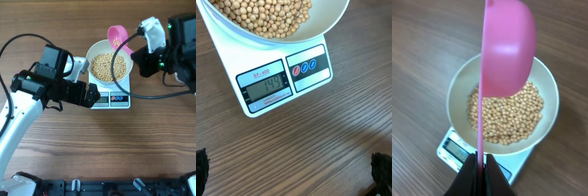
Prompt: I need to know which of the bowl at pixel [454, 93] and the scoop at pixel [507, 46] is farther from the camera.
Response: Farther: the bowl

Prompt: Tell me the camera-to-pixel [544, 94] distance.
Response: 29.6 centimeters, roughly.

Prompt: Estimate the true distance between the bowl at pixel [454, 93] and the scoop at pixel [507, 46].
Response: Around 20.2 centimeters, point to point.

